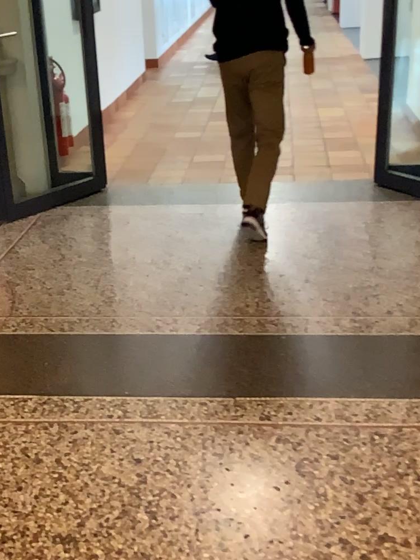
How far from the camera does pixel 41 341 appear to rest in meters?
3.56

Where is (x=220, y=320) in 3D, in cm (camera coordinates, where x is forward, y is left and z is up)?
(372, -4, -17)

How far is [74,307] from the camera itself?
12.8 feet

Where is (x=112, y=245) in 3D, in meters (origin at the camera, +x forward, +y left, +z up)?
(4.69, 0.52, 0.18)

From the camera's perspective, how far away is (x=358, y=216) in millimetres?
5016

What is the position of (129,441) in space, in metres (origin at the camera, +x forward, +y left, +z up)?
(2.81, 0.26, -0.52)

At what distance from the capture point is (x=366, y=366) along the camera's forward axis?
10.8 feet

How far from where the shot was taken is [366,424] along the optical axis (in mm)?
2879

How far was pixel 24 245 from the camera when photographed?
4.74 metres

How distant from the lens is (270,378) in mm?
3197

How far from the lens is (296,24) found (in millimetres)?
4713

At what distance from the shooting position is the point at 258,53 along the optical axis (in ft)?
15.1

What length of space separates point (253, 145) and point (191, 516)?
2.68 metres
